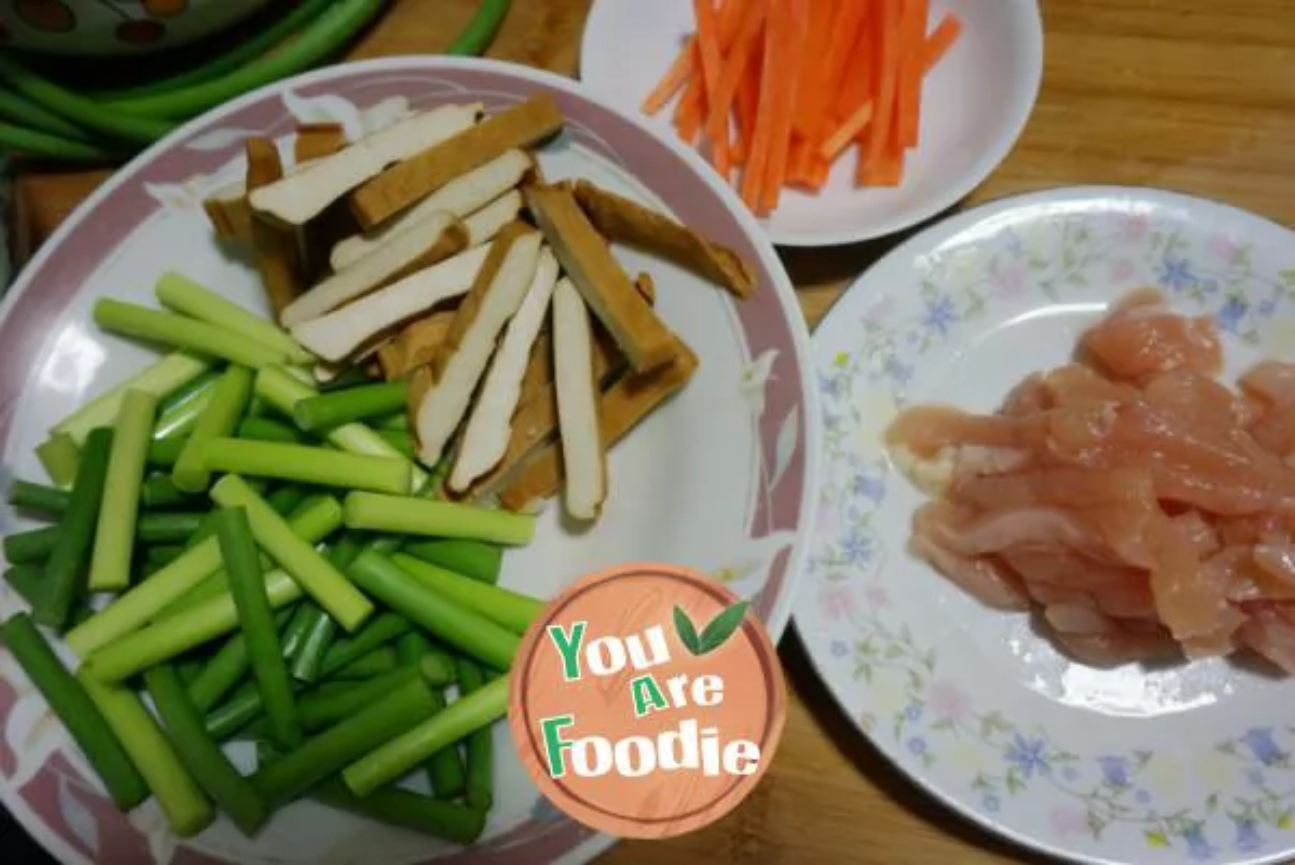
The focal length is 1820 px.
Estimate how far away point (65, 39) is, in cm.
48.4
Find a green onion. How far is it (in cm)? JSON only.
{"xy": [182, 583], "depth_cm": 42.5}
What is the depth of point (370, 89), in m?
0.467
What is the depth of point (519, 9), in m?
0.531
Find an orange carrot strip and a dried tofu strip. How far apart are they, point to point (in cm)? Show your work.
Orange carrot strip: at (672, 78), depth: about 51.9 cm
Dried tofu strip: at (503, 382), depth: about 43.6 cm
Offset across the image: about 9.8 cm
Depth offset = 51.9 - 43.6 = 8.3 cm
Total distance = sqrt(offset across the image^2 + depth offset^2) = sqrt(9.8^2 + 8.3^2) = 12.8 cm
